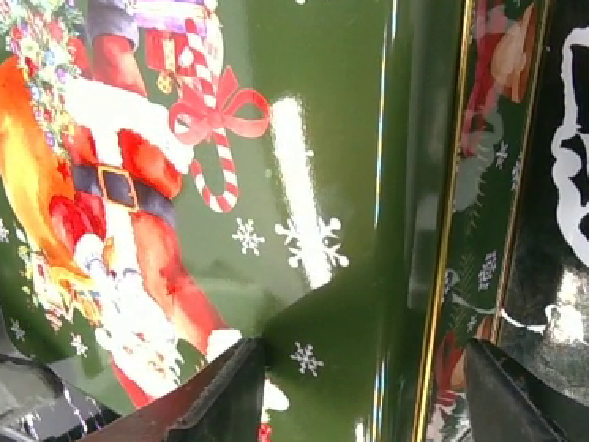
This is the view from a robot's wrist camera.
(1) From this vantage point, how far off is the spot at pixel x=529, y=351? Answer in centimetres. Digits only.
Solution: 17.2
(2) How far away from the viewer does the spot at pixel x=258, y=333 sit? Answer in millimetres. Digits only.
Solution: 146
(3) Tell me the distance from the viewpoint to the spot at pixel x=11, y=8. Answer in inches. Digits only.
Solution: 6.6
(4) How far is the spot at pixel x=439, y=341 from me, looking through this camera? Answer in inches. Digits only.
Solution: 5.1
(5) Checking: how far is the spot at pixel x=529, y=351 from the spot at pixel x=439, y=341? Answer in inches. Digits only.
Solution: 2.3
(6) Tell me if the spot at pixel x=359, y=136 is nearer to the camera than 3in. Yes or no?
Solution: no
